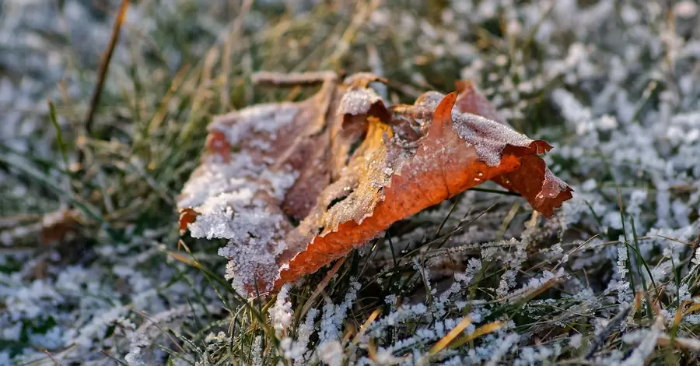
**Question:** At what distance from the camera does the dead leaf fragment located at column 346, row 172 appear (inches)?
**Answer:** 7.9 in

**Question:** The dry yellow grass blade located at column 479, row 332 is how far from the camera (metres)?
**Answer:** 0.178 m

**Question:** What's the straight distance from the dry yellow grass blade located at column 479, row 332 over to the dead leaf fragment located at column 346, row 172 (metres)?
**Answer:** 0.052 m

